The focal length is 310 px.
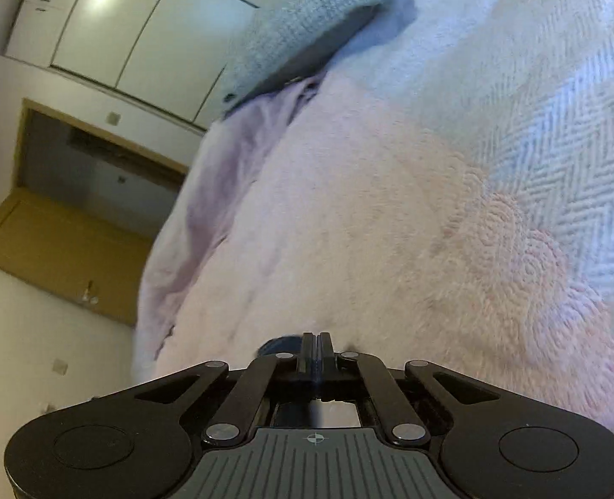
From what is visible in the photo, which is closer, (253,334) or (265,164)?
(253,334)

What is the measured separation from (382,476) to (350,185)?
23.0 cm

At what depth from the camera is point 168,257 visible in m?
0.651

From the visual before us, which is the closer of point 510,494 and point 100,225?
point 510,494

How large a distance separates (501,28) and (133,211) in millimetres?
3366

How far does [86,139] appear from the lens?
2.225 m

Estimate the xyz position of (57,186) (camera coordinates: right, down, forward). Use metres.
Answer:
(-2.380, -0.629, 2.285)

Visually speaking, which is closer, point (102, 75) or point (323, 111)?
point (323, 111)

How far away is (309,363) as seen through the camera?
100mm

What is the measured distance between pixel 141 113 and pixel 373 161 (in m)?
2.003

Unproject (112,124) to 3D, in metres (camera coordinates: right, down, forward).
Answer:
(-1.275, -0.838, 1.682)

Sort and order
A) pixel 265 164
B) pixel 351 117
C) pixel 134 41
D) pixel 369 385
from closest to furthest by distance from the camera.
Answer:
pixel 369 385 < pixel 351 117 < pixel 265 164 < pixel 134 41

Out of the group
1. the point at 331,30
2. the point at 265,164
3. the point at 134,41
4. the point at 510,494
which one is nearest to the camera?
the point at 510,494

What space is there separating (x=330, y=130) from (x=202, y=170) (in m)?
0.340

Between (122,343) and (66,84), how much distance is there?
1.808m

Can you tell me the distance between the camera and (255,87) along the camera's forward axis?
48.4 cm

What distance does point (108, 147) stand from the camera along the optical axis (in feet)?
8.078

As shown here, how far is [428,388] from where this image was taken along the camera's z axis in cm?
7.1

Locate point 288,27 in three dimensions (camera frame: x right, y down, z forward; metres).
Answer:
(-0.027, -0.307, 0.359)

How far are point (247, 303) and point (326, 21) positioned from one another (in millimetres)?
364

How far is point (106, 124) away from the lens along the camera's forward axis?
166.6cm

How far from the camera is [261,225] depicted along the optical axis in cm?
39.0

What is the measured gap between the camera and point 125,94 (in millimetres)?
1649
